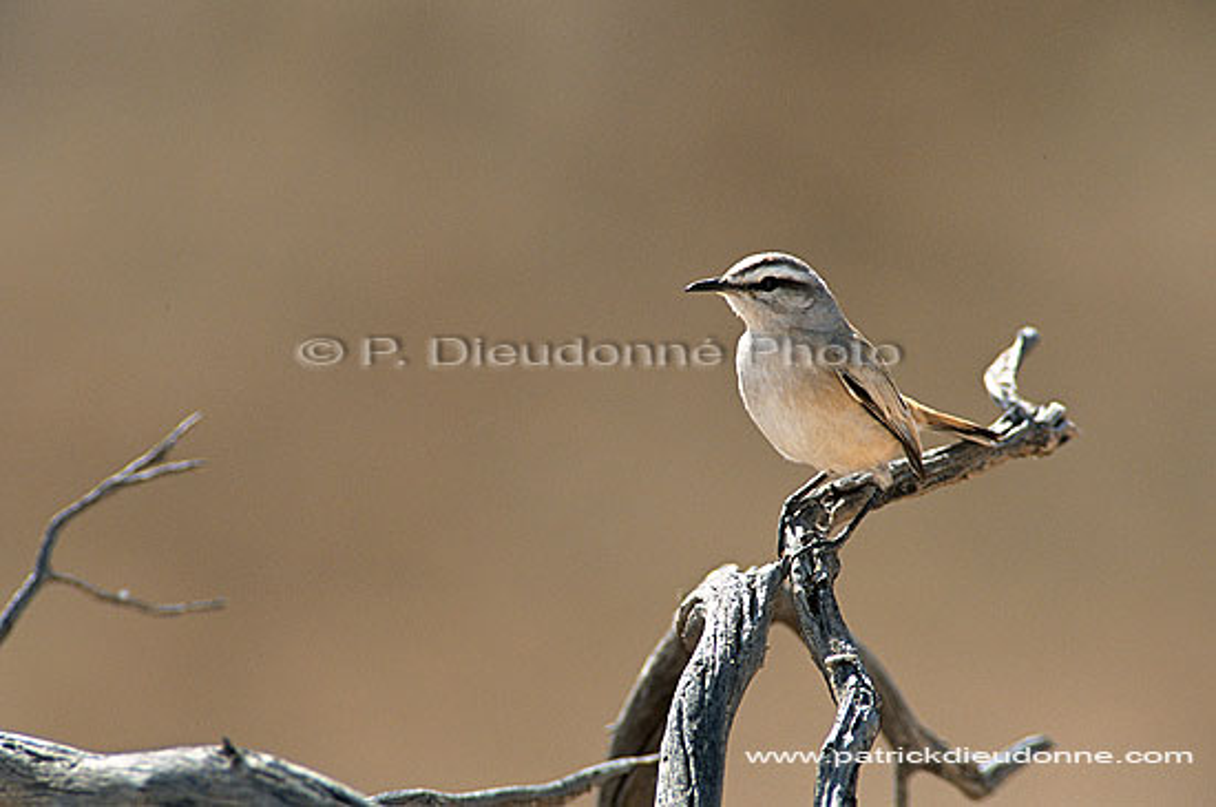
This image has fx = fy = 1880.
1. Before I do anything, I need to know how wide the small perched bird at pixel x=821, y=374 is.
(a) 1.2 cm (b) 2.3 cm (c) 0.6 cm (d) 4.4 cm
d
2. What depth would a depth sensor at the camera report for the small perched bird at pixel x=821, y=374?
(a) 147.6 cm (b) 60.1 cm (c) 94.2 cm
b
